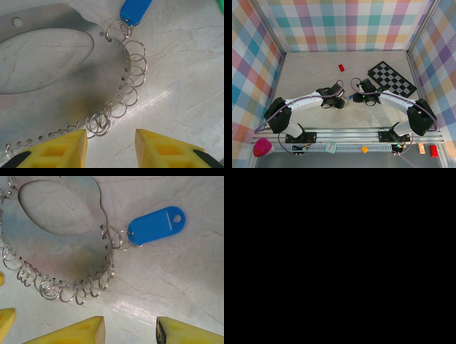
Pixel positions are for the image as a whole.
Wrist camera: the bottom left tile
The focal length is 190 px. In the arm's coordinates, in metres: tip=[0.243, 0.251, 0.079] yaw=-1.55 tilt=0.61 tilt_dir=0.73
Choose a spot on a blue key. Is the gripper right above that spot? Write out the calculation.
Blue key: pixel (156, 225)
Going straight down, the gripper lands at: (165, 296)
Error right in the image ≈ -0.005 m
Error up in the image ≈ 0.057 m
Image right, in the arm's axes = (cos(yaw), sin(yaw)) = (cos(-1.55), sin(-1.55)) = (0.021, -1.000)
Image up, in the arm's axes = (-sin(yaw), cos(yaw)) = (1.000, 0.021)
Move = error right × image right + error up × image up = -0.005 × (0.021, -1.000) + 0.057 × (1.000, 0.021) = (0.057, 0.006) m
Target = tip + move = (0.243, 0.251) + (0.057, 0.006) = (0.300, 0.257) m
Distance to move = √(0.057² + 0.006²) = 0.057 m
Lined up (within 0.02 m)? 0.057 ≥ 0.02, so no
